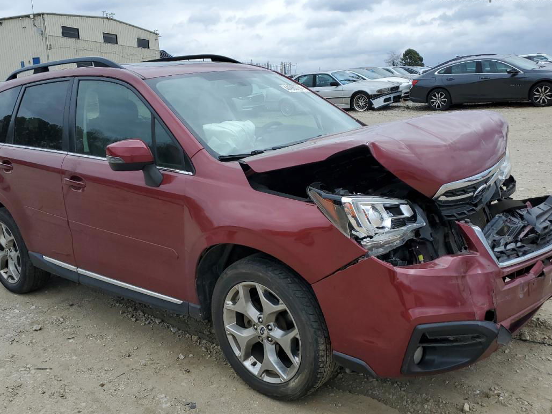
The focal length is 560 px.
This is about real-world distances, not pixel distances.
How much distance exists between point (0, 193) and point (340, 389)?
123 inches

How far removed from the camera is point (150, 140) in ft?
11.1

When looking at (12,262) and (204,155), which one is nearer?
(204,155)

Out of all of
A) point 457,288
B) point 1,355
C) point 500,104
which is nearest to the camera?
point 457,288

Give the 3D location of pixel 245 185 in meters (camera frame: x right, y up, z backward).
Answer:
(-0.16, 0.11, -2.92)

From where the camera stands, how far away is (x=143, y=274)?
3493mm

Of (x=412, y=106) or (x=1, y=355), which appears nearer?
(x=1, y=355)

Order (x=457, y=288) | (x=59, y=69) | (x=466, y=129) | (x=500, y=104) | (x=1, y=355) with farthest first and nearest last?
(x=500, y=104) > (x=59, y=69) > (x=1, y=355) > (x=466, y=129) > (x=457, y=288)

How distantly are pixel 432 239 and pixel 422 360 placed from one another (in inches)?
22.4

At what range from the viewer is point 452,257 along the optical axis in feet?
8.37

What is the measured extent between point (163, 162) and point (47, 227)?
138 centimetres

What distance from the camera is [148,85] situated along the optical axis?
3476mm

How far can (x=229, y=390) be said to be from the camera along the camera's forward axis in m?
3.19

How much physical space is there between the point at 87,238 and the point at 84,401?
3.64 ft

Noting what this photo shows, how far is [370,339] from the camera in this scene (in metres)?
2.60

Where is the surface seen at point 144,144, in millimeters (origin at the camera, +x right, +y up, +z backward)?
(-746, 354, -3161)

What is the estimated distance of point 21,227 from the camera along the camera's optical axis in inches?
172

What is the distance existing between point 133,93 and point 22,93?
149cm

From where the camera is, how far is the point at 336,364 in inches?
114

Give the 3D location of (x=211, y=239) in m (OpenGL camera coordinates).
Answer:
(-0.35, -0.18, -3.02)

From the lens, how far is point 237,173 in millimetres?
2967

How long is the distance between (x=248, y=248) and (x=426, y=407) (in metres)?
1.25

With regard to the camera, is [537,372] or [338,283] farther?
[537,372]
